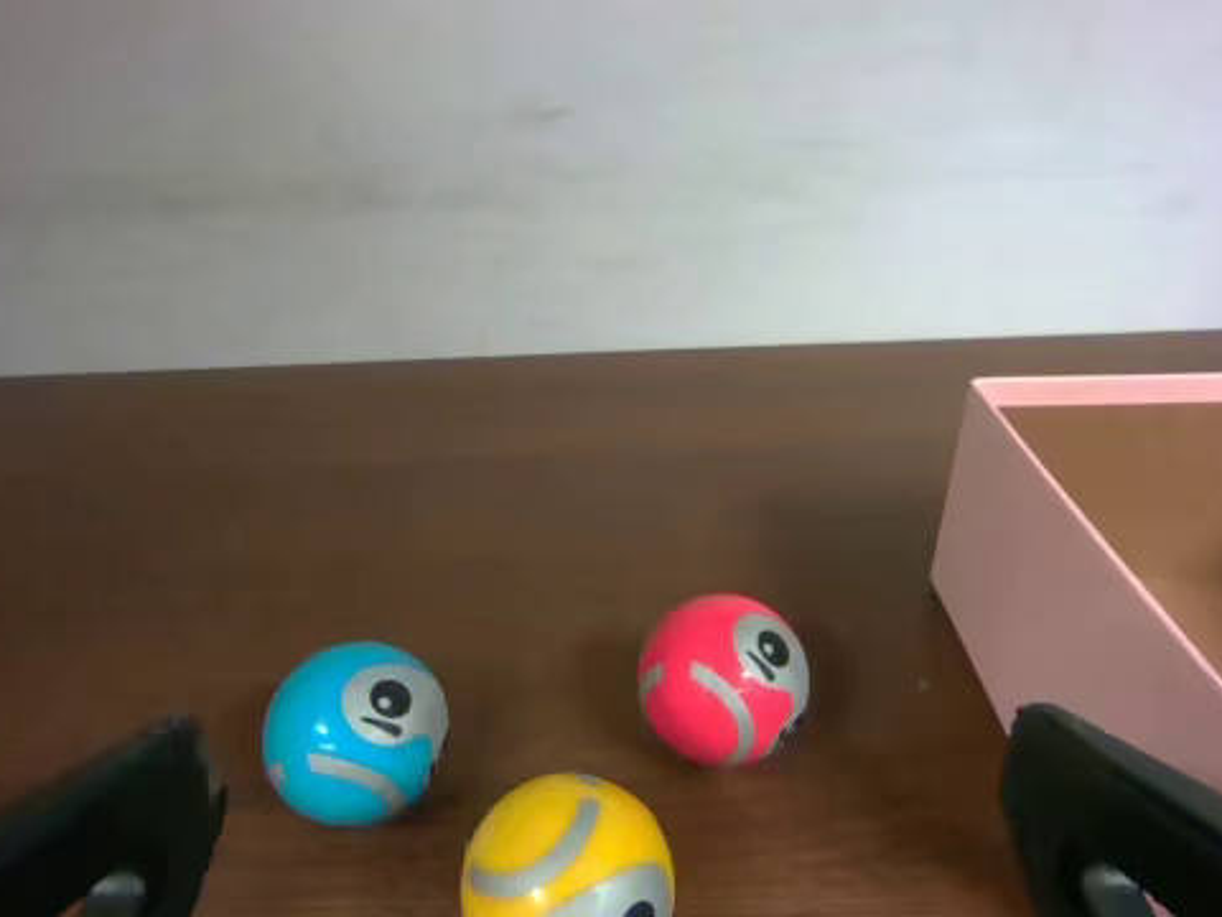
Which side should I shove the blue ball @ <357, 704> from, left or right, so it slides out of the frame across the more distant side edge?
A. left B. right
A. left
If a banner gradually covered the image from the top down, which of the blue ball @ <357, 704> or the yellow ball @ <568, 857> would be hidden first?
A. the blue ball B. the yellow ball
A. the blue ball
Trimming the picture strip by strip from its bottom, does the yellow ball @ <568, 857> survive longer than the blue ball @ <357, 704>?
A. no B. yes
A. no
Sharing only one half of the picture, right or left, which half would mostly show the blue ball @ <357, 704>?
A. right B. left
B. left
